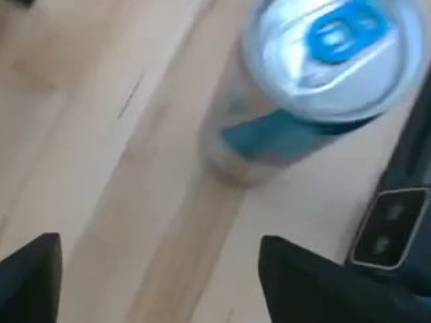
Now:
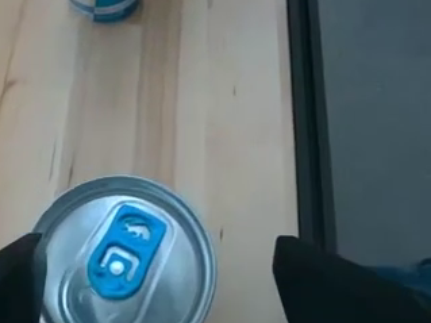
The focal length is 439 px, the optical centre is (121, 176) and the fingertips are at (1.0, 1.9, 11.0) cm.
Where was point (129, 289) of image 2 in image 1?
[335, 59]
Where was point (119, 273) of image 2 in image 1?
[331, 44]
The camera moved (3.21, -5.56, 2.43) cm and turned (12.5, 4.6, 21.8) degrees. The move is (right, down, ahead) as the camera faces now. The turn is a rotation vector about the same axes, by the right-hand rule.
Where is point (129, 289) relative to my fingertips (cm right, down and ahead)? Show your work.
In image 1: (335, 59)
Lens distortion: small
With the camera's turn undone = (335, 59) rotated by (-12.5, -4.6, -21.8) degrees = (248, 99)
Parallax in y = 99 − 289 = -190 px
Pixels from centre = 99 − 176 = -77 px
Depth = (focal length × move down − pixels from centre × move ahead) / parallax = (439 × (-5.56) − (-77) × 2.43) / (-190) = (-2440.84 − (-187.11)) / (-190) = -2253.73 / (-190) = 11.9 cm
Right of the camera = (x − centre x) × depth / focal length = (129 − 121) × 11.9 / 439 = 0.2 cm
Down from the camera = (y − centre y) × depth / focal length = (289 − 176) × 11.9 / 439 = 3.1 cm
From the fingertips = (right, down, depth) − fingertips = (0.2, 3.1, 11.9) − (1.0, 1.9, 11.0) = (-0.8, 1.2, 0.9) cm
Between the fingers? maybe
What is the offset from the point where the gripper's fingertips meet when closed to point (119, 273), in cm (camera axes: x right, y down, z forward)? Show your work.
In image 1: (331, 44)
Lens distortion: small
With the camera's turn undone = (331, 44) rotated by (-12.5, -4.6, -21.8) degrees = (239, 88)
Parallax in y = 88 − 273 = -185 px
Pixels from centre = 88 − 176 = -88 px
Depth = (focal length × move down − pixels from centre × move ahead) / parallax = (439 × (-5.56) − (-88) × 2.43) / (-185) = (-2440.84 − (-213.84)) / (-185) = -2227 / (-185) = 12.0 cm
Right of the camera = (x − centre x) × depth / focal length = (119 − 121) × 12.0 / 439 = -0.1 cm
Down from the camera = (y − centre y) × depth / focal length = (273 − 176) × 12.0 / 439 = 2.7 cm
From the fingertips = (right, down, depth) − fingertips = (-0.1, 2.7, 12.0) − (1.0, 1.9, 11.0) = (-1.1, 0.8, 1.0) cm
Between the fingers? maybe
